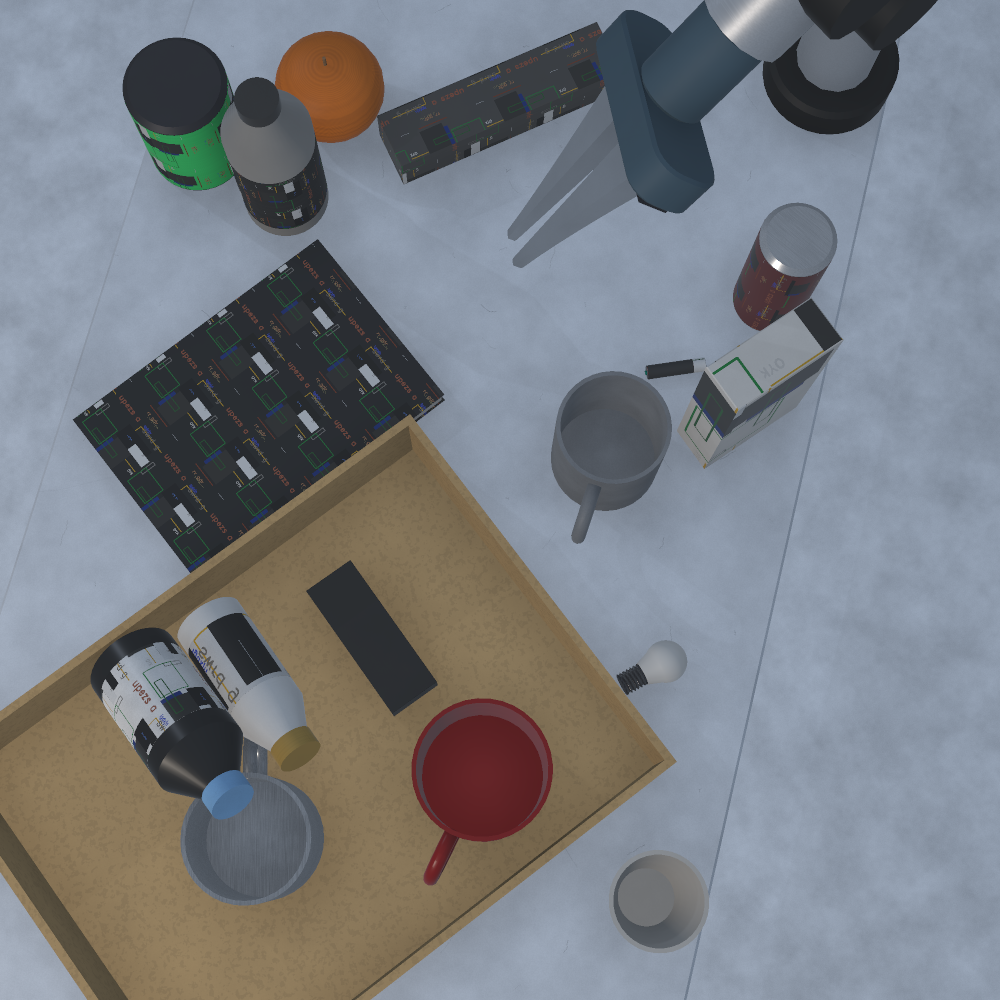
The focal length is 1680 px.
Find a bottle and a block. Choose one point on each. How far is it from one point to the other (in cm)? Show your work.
Bottle: at (249, 680), depth ≈ 110.0 cm
Block: at (372, 638), depth ≈ 118.7 cm
Gap in the image plane ≈ 7.6 cm
Depth gap = 118.7 − 110.0 = 8.7 cm
Distance = √(gap in the image plane² + depth gap²) = √(7.6² + 8.7²) = 11.6 cm
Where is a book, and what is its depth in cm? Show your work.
Location: (257, 405)
Edge pixels: (135, 501), (382, 319)
Size in the image = √((382 − 135)² + (501 − 319)²) = 307 px
Real size ≈ 22.4 cm
Distance from the camera = focal length × real size ÷ size in the image = 1680 × 22.4 ÷ 307 = 122.6 cm
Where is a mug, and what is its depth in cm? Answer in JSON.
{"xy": [254, 840], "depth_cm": 118.0}
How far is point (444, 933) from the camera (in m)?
1.102
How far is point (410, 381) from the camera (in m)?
1.238
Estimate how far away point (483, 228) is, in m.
1.279
